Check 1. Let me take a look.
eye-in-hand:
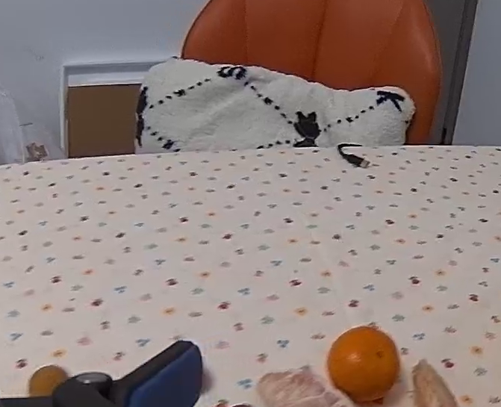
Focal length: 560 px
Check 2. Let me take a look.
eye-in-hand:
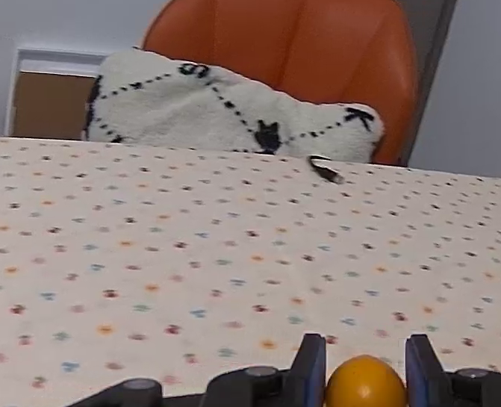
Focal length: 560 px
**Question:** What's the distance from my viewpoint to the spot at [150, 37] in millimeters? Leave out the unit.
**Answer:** 929

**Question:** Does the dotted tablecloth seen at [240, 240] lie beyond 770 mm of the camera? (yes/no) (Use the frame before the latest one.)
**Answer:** no

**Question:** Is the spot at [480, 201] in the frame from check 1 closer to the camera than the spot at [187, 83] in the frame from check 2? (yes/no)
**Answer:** yes

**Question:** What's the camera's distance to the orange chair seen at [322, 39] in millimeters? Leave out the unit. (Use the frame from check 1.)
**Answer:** 1028

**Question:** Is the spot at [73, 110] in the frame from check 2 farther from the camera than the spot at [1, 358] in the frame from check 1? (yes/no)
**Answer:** yes

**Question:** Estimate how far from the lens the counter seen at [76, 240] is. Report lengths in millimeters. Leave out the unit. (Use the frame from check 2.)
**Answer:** 365

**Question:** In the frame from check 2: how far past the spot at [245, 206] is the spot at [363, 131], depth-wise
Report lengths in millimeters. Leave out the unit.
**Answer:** 415

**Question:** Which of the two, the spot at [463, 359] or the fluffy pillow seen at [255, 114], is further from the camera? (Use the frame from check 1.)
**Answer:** fluffy pillow seen at [255, 114]

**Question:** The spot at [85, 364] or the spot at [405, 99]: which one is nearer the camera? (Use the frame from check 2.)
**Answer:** spot at [85, 364]

